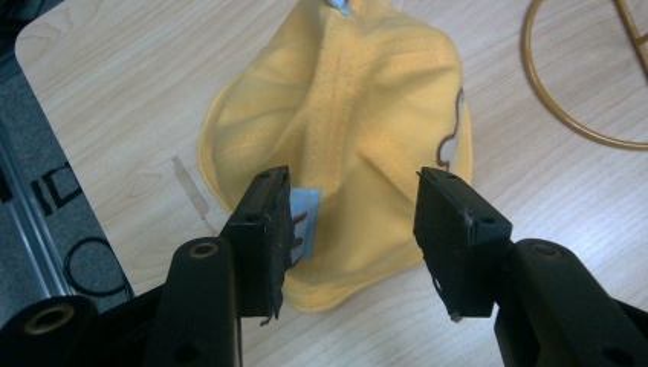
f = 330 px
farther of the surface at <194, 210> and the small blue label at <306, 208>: the surface at <194, 210>
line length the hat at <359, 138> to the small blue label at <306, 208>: 1.6 in
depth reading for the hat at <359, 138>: 5.9 in
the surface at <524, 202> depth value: 9.4 in
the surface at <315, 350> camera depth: 9.4 in
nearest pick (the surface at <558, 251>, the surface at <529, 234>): the surface at <558, 251>
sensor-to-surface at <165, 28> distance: 11.4 in
